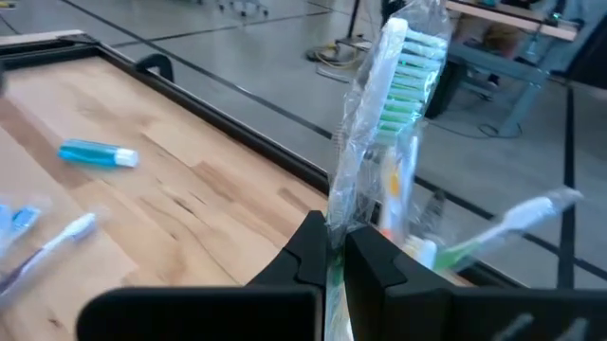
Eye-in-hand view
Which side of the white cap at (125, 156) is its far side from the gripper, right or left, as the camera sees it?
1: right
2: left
2
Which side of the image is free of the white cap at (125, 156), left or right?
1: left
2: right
2
